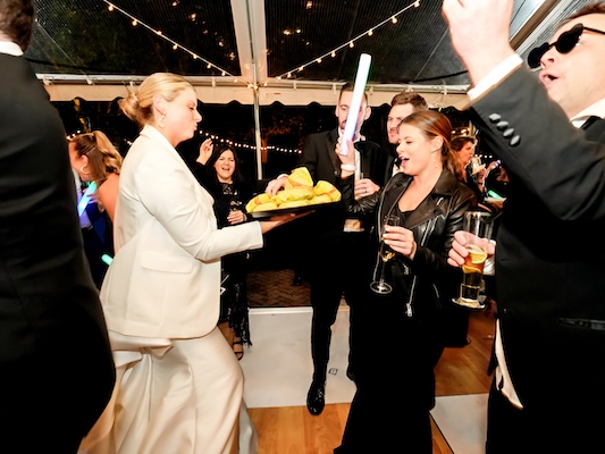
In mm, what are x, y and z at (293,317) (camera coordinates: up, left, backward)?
(-1047, 104, -4010)

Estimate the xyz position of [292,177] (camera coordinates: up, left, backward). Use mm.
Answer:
(303, 62, -2112)

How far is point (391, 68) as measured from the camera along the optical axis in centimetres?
424

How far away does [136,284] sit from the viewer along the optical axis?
5.29 ft

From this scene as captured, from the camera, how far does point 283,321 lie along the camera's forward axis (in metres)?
3.90

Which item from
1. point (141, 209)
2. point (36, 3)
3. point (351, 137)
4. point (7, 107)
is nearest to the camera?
point (7, 107)

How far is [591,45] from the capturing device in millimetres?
913

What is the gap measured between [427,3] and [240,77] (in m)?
2.33

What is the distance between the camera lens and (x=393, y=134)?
2712 millimetres

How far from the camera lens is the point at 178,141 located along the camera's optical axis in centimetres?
178

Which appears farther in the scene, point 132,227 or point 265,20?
point 265,20

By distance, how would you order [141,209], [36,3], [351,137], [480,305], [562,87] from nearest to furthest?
1. [562,87]
2. [480,305]
3. [141,209]
4. [351,137]
5. [36,3]

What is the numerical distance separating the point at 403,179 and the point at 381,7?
1856 mm

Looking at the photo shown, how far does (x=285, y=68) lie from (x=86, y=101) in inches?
116

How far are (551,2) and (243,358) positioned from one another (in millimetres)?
4045

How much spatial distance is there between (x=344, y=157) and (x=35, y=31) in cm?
315

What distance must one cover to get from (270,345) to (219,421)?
1.70 metres

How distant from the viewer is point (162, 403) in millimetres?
1718

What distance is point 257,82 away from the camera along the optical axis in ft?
14.5

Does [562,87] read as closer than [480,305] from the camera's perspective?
Yes

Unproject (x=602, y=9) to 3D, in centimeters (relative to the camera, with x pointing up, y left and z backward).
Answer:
(60, -82, -94)

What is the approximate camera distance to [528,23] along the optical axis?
311cm
